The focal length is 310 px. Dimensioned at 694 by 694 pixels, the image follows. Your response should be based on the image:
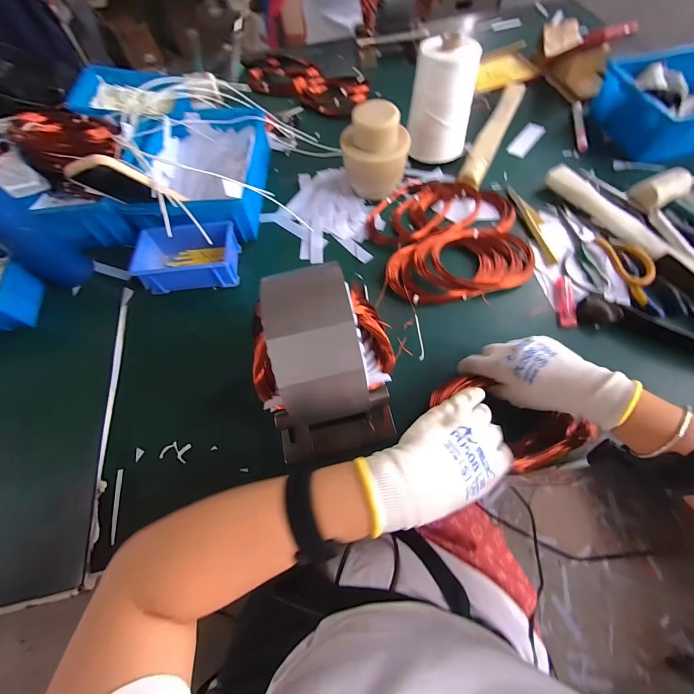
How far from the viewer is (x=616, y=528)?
1.022 metres

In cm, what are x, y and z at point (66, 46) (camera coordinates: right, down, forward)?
(-163.3, -175.0, 179.4)

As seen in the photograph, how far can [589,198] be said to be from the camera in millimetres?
519

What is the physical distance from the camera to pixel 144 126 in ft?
1.927

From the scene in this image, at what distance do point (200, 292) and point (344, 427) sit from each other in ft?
1.061

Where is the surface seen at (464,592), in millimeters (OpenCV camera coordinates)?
(141, 295, 370)

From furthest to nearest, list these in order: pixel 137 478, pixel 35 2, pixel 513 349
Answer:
pixel 35 2 → pixel 137 478 → pixel 513 349

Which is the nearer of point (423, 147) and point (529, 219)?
point (529, 219)

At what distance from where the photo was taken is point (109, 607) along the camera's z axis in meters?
0.209

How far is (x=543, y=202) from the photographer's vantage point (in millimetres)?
558

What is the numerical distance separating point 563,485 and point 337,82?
1.364 metres

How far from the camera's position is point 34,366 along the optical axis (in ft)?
1.681

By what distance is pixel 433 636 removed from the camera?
28.4 cm

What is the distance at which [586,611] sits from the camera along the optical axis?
909mm

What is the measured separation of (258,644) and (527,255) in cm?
65.7

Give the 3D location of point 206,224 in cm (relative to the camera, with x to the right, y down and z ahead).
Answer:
(-21.9, -19.1, 48.0)

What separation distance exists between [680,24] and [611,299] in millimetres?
1687

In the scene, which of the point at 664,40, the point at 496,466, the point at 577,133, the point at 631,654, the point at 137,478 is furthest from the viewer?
the point at 664,40

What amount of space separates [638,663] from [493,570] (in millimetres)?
992

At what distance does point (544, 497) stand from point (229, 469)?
108.6cm

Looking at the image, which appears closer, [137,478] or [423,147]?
[137,478]

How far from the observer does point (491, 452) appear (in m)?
0.278

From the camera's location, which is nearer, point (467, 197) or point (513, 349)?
point (513, 349)
